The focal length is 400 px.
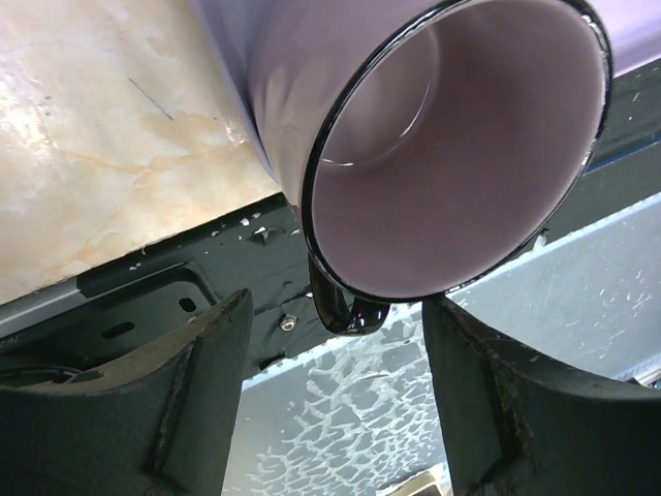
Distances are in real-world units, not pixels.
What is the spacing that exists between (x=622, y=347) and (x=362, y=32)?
571 millimetres

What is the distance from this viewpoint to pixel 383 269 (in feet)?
0.437

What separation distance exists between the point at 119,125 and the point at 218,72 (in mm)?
42

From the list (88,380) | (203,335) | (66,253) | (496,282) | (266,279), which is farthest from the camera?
(496,282)

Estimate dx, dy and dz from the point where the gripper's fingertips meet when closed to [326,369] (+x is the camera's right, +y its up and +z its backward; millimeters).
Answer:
(-7, -68, -142)

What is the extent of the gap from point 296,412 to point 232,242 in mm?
176

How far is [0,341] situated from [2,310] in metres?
0.017

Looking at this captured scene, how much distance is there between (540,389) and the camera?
62 mm

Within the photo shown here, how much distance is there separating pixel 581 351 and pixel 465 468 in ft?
1.437

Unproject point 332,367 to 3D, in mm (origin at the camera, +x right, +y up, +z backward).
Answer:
(-3, -86, -291)

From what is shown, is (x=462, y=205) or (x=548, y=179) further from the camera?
(x=462, y=205)

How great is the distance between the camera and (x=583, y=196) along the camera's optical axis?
271 millimetres

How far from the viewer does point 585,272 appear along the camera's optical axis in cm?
33.8

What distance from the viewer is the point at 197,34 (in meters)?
0.140

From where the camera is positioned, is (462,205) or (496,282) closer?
(462,205)

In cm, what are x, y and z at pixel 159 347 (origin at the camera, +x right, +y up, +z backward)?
(-4.1, -2.3, -9.3)

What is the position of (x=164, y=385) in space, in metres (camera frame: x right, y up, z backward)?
(-0.033, -0.026, -0.076)

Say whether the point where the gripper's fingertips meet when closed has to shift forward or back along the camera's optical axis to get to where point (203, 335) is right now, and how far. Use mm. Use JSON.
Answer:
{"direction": "back", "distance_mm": 50}

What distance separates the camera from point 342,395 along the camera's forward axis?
0.323m

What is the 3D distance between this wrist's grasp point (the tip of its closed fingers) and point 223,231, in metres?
0.076

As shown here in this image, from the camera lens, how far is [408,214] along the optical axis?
0.516ft

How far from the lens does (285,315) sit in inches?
9.40

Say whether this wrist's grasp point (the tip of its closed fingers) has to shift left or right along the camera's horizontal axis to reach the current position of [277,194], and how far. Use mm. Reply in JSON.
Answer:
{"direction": "left", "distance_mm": 29}

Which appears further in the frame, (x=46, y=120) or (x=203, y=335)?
(x=46, y=120)

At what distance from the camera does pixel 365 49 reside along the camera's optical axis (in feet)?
0.261

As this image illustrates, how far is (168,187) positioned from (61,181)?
3.9 centimetres

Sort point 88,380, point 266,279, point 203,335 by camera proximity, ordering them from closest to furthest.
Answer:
point 88,380 → point 203,335 → point 266,279
